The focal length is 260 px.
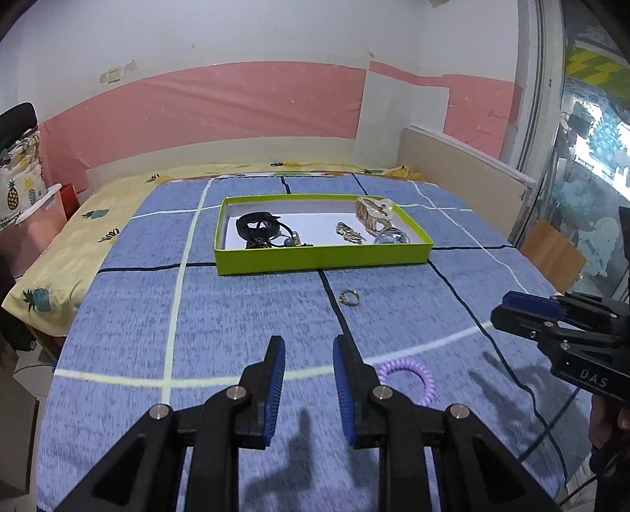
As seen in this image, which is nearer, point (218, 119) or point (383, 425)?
point (383, 425)

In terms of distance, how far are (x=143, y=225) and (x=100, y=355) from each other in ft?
0.822

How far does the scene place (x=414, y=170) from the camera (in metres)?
1.406

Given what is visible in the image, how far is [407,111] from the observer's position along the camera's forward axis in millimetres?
1386

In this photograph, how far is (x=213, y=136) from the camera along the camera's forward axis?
127.4cm

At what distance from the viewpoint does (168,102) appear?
3.532 feet

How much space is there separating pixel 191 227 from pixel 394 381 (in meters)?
0.336

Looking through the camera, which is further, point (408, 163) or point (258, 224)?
point (408, 163)

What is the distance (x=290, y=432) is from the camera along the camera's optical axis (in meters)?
0.148

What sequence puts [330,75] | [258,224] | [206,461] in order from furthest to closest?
[330,75], [258,224], [206,461]

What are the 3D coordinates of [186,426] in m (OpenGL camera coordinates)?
(-0.040, -0.052, -0.060)

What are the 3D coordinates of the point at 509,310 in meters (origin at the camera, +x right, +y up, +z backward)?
(0.138, -0.035, -0.140)

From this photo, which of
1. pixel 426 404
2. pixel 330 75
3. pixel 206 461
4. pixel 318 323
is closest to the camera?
pixel 206 461

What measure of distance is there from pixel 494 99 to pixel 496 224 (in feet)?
1.924

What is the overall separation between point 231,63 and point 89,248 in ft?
3.746

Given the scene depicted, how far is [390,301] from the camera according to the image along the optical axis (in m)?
0.270

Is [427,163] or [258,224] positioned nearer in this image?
[258,224]

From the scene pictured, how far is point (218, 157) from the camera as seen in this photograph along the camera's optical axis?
53.22 inches

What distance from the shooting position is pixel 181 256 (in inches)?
11.72

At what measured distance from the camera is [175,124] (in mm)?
1162

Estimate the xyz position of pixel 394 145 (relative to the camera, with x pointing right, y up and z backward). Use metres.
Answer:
(0.520, 0.729, -1.514)

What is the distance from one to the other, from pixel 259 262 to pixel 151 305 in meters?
0.129

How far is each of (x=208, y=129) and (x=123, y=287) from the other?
130.9 cm
